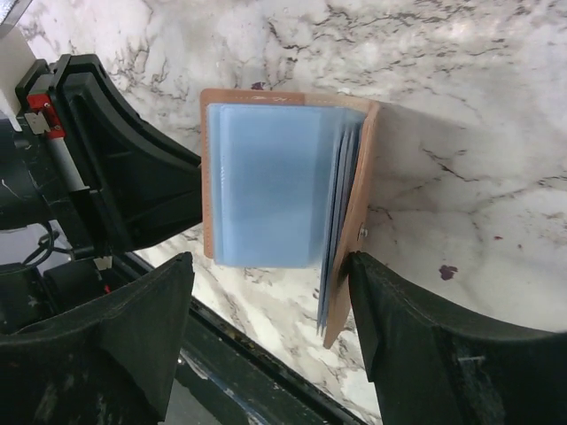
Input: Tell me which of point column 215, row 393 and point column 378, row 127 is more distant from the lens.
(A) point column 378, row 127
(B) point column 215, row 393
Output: B
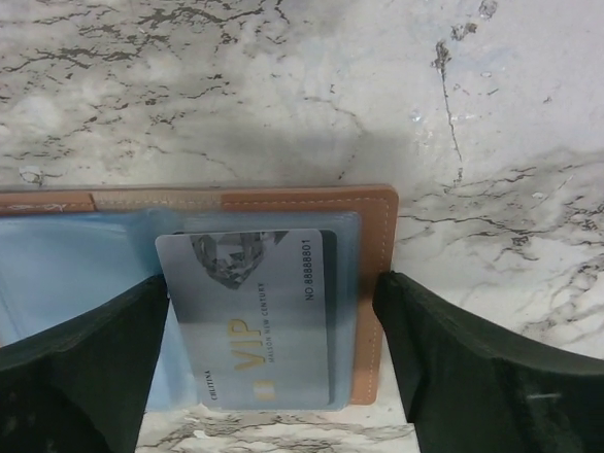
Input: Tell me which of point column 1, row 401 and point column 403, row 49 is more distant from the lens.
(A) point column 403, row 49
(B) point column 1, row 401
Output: A
